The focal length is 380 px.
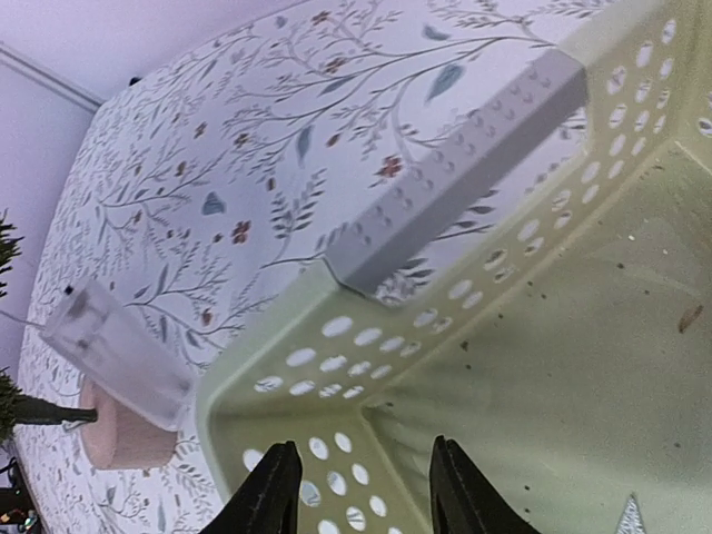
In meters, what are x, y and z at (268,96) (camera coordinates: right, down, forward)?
(-0.070, -0.131, 0.270)

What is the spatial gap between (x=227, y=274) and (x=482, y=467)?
0.186 m

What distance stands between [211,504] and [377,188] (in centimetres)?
21.5

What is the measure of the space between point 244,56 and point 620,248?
0.346 m

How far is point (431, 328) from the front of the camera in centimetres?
14.5

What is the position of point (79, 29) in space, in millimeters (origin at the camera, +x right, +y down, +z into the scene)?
(-431, -365, 397)

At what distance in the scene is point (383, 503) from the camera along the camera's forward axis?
0.449ft

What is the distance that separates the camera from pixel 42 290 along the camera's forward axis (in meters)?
0.492

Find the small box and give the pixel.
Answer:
[117, 354]

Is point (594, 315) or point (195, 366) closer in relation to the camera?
point (594, 315)

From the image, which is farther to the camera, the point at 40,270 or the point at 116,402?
the point at 40,270

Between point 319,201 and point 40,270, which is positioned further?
point 40,270

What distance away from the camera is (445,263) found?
0.164m

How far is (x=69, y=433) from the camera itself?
1.065 feet

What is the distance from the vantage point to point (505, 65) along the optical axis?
17.5 cm

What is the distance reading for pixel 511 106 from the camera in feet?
0.274

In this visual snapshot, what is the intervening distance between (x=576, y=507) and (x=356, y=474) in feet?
0.294

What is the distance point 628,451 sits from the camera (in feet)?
0.345
